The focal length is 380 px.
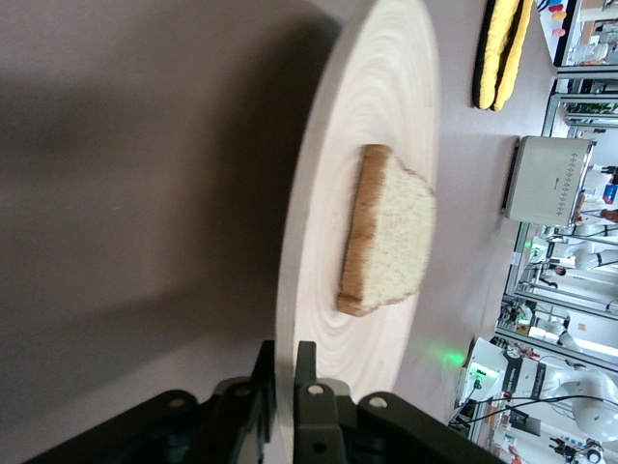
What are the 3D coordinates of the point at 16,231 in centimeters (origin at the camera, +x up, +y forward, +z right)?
(0.2, 12.6, -10.0)

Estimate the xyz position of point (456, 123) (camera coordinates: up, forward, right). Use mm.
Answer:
(163, 537, 208)

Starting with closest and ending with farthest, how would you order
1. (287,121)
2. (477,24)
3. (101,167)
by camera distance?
1. (101,167)
2. (287,121)
3. (477,24)

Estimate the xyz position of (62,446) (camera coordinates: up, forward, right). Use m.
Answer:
(-0.053, 0.093, -0.063)

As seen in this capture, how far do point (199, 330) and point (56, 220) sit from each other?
93 millimetres

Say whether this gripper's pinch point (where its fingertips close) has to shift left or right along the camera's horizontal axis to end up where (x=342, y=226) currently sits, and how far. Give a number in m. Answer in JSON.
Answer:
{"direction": "right", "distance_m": 0.031}

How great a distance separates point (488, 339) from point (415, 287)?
4.781 feet

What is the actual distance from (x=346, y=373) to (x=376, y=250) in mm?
96

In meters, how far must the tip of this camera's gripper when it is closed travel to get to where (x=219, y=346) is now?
0.070

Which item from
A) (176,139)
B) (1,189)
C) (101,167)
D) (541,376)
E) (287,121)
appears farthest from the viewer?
(541,376)

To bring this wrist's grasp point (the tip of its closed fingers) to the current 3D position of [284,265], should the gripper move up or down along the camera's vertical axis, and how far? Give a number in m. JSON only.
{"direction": "up", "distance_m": 0.052}

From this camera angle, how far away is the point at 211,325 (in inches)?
8.24

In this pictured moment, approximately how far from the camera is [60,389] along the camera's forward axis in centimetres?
14.8

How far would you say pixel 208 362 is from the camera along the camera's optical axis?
0.701 ft

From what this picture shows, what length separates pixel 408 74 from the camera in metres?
0.263

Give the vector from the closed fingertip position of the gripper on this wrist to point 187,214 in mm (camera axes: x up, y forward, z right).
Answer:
(73, 17, -50)

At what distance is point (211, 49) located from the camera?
0.174 m

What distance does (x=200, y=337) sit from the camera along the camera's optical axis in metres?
0.204

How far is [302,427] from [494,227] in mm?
1110

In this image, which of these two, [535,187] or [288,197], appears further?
[535,187]

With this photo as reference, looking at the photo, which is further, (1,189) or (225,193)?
(225,193)

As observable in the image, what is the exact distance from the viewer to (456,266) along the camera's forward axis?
2.396ft

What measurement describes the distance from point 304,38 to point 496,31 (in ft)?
1.522

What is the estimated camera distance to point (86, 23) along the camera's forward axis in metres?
0.130

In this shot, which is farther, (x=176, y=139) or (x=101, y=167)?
(x=176, y=139)

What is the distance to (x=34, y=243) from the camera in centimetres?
13.1

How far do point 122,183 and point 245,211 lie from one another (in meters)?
0.074
